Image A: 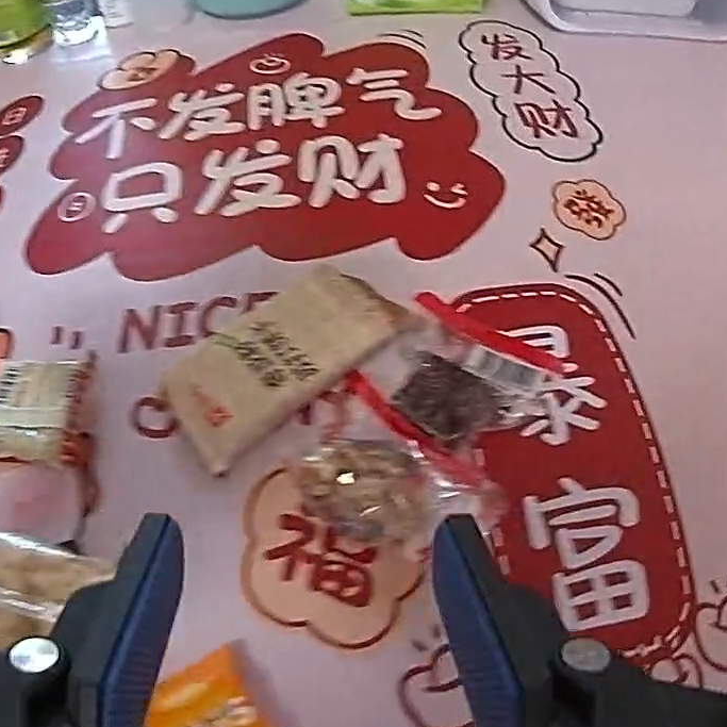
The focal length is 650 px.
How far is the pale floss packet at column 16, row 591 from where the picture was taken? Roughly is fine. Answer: That's 24 centimeters.
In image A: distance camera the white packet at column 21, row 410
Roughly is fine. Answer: 31 centimeters.
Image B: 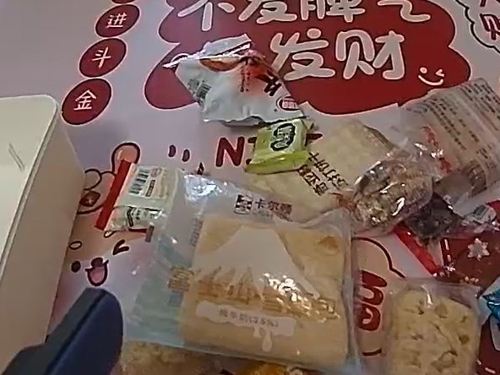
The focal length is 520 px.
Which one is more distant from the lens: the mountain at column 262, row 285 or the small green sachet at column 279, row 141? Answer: The farther one is the small green sachet.
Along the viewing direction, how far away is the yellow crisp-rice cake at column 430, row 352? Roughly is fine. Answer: 29 centimeters.
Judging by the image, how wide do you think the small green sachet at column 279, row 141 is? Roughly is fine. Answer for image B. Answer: The small green sachet at column 279, row 141: about 4 centimeters.
